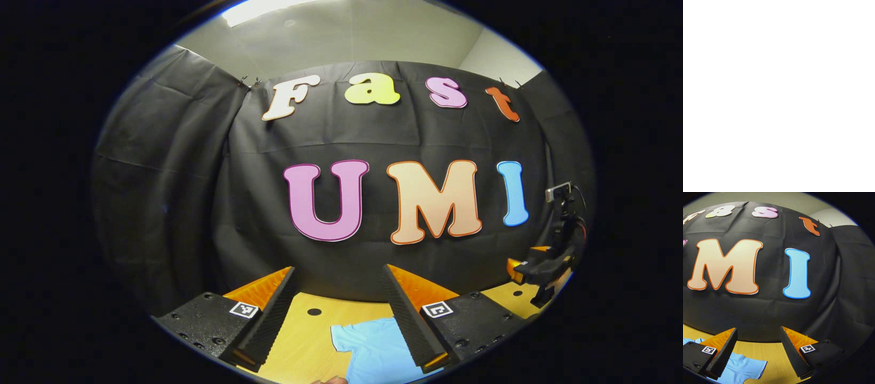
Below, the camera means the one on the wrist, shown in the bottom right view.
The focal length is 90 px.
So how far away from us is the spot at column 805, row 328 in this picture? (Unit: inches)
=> 19.8 in
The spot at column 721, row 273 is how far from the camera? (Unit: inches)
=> 11.7 in
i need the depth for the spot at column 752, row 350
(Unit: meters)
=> 0.326 m
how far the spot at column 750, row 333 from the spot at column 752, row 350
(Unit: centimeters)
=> 12.3 cm
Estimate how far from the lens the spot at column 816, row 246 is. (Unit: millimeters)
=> 519 mm
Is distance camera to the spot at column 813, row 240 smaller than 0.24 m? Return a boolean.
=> false
